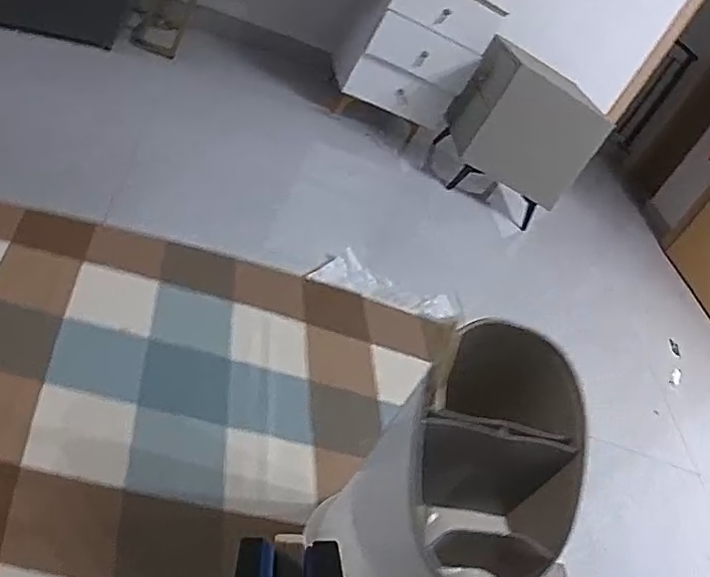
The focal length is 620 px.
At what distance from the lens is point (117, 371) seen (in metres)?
0.388

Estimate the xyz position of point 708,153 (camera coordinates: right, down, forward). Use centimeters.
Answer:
(193.0, -81.9, 294.9)

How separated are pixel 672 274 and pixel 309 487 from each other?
2.828 metres

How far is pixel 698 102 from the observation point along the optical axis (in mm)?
3500

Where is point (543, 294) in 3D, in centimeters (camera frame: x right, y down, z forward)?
(53.2, 0.2, 169.7)

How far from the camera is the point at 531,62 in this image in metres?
1.796

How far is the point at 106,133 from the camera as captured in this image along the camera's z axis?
1277 mm

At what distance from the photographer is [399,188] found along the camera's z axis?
1.737 meters

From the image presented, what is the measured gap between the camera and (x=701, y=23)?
11.204 ft

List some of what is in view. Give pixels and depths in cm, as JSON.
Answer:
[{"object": "checked rug", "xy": [4, 427], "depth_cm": 31.5}, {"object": "white dresser", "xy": [416, 14], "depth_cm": 171.7}, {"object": "white utensil holder", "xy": [472, 497], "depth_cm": 32.0}]

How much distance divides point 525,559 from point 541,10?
2.248m

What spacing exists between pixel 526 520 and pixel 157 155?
118.6cm

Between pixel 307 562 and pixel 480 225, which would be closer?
pixel 307 562

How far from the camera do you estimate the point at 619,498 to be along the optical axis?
1.181 meters

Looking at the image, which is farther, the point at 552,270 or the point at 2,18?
the point at 552,270

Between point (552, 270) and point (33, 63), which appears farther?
point (552, 270)

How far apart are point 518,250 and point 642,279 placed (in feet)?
2.806

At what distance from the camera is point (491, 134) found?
70.04 inches
